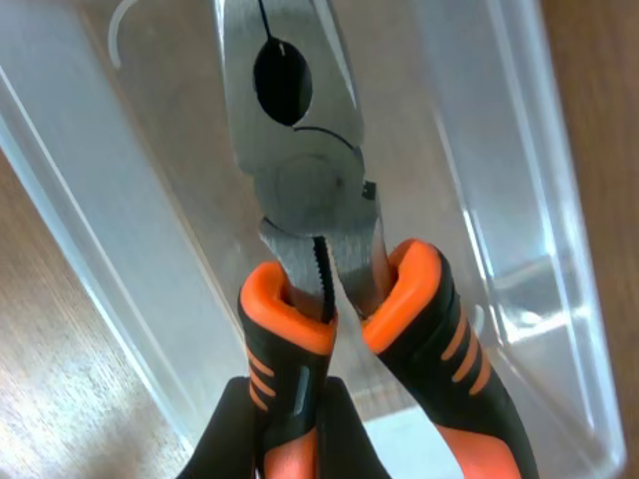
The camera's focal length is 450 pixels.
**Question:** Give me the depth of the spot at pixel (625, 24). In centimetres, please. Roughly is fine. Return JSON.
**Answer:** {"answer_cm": 25}

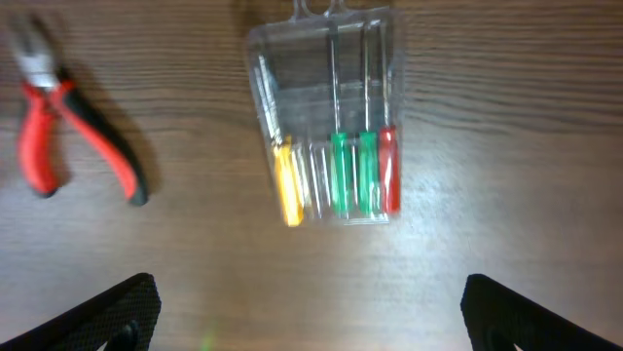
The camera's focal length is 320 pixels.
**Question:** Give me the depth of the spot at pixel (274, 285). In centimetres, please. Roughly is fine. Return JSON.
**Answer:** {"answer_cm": 26}

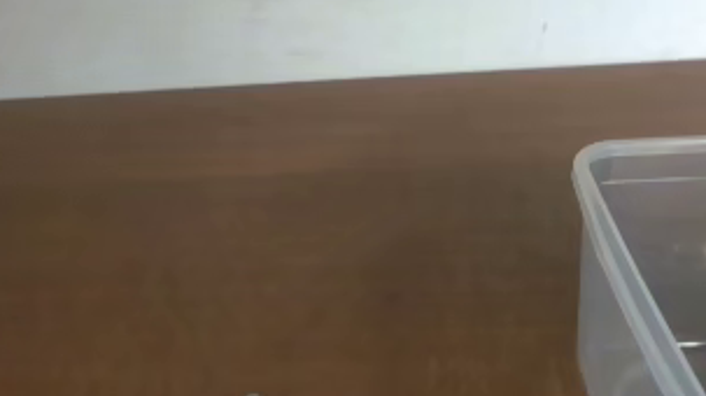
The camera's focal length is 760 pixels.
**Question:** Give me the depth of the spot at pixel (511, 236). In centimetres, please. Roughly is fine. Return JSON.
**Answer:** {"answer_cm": 43}

